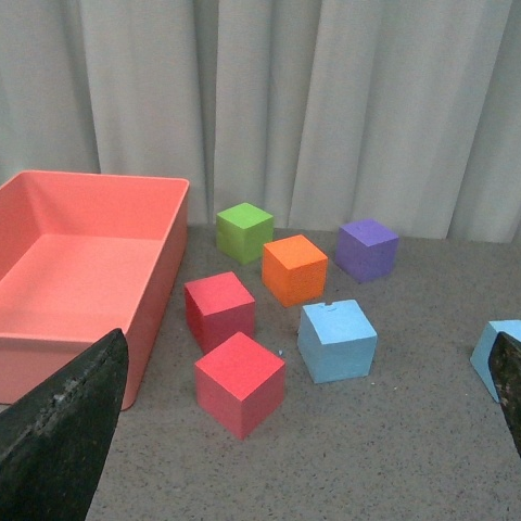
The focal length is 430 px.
What is the depth gap between the gripper fingertips and the marked blue cube located at (337, 337), along the approach direction only (cm)?

around 25.3 cm

Where does the marked blue cube located at (337, 337) sit, left or right, with respect to the gripper?

right

